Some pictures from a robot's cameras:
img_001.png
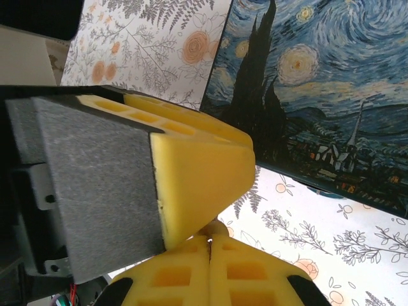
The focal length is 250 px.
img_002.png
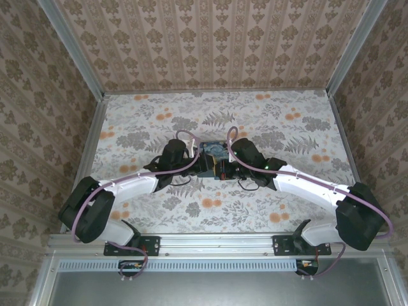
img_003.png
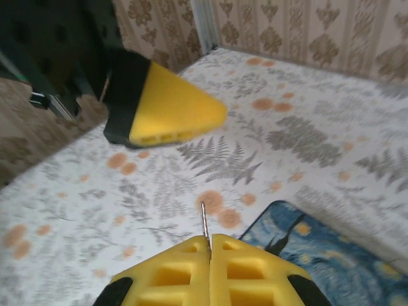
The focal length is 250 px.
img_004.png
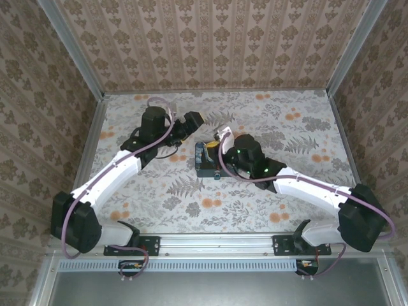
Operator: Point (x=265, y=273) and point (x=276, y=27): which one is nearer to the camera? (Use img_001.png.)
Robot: point (x=265, y=273)
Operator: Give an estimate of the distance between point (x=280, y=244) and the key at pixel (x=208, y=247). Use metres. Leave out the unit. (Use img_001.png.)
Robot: 0.147
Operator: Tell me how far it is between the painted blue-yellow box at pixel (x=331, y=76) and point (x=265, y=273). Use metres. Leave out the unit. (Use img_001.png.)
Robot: 0.105
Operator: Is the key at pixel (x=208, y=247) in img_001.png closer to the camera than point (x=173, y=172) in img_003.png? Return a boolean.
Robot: true
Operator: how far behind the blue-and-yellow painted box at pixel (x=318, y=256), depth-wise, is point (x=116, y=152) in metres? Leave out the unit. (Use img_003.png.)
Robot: 0.281
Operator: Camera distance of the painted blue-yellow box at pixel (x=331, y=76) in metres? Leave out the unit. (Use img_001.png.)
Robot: 0.126
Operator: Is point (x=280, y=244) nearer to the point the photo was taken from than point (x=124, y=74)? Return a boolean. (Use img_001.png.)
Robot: true
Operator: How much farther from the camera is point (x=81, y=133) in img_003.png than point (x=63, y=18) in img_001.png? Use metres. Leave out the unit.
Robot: 0.542
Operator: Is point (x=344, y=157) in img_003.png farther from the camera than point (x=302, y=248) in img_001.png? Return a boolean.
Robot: true
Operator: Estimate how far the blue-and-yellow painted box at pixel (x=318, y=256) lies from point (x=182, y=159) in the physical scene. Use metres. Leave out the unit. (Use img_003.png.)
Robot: 0.276
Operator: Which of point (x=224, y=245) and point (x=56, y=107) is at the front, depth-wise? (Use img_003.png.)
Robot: point (x=224, y=245)
